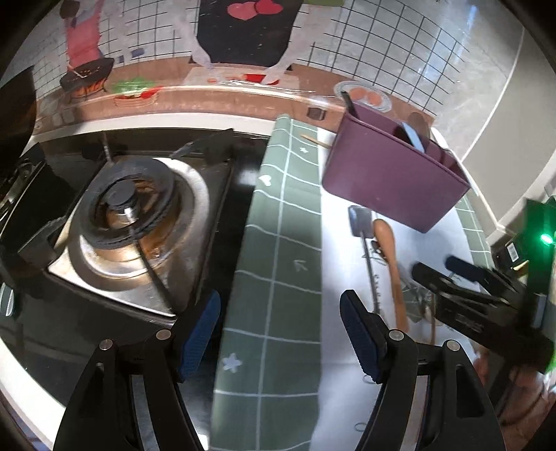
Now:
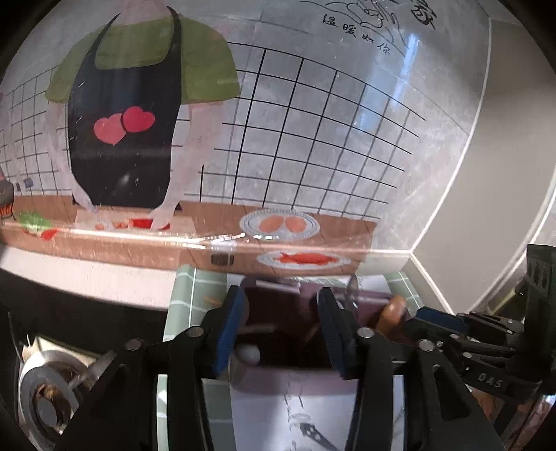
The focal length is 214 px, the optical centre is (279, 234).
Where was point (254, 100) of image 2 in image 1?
[352, 10]
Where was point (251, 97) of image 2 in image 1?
[350, 8]
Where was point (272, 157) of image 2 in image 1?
[362, 46]
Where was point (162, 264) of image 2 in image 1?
[263, 112]
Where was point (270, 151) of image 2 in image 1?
[361, 42]
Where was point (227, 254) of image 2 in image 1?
[321, 109]
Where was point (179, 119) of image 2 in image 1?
[300, 11]
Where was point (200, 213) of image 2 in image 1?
[305, 75]
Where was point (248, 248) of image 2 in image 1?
[338, 108]
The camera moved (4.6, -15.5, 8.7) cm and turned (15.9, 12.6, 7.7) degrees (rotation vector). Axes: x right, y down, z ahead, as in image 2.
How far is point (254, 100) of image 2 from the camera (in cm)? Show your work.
In image 1: (352, 10)
Lens distortion: too large to triangulate
Depth by eye ≈ 19.1 cm
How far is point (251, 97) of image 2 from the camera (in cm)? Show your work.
In image 1: (350, 8)
Lens distortion: too large to triangulate
Depth by eye ≈ 18.9 cm
